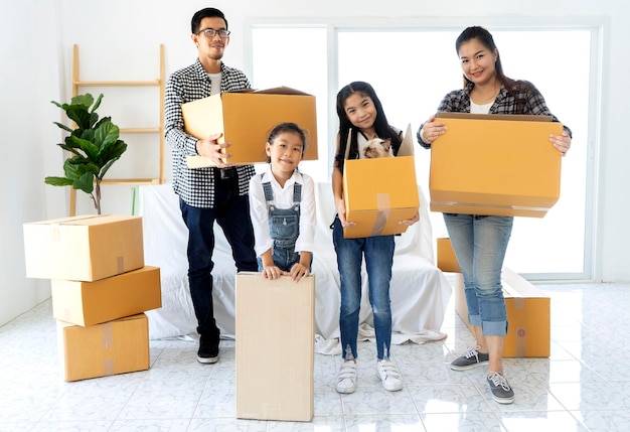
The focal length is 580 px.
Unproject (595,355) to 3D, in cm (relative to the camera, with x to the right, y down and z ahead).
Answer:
(125, 62, 259)

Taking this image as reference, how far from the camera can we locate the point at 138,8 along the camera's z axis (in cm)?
383

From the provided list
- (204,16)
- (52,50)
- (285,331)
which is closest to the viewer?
(285,331)

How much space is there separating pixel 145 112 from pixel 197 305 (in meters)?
1.83

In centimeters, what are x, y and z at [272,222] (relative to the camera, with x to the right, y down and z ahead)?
(-16, 2, 212)

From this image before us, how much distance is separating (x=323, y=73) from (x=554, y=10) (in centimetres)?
160

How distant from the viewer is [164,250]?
304cm

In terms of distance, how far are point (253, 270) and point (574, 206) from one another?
261cm

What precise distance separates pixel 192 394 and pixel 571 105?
3227mm

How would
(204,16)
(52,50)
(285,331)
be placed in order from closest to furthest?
(285,331) → (204,16) → (52,50)

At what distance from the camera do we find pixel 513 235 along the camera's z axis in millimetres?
4137

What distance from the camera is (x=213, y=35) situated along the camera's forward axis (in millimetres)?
2338

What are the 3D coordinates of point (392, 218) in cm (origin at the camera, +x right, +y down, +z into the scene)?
(27, 1, 202)

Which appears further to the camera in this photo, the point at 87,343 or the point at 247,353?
the point at 87,343

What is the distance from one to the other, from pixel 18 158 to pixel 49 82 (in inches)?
25.3

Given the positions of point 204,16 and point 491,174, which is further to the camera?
point 204,16

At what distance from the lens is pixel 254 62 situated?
13.0 feet

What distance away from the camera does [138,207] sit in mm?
3557

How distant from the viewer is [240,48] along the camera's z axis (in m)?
3.87

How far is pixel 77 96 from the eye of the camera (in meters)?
3.55

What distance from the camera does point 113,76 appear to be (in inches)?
153

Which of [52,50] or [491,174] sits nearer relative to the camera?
[491,174]

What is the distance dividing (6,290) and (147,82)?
155 cm
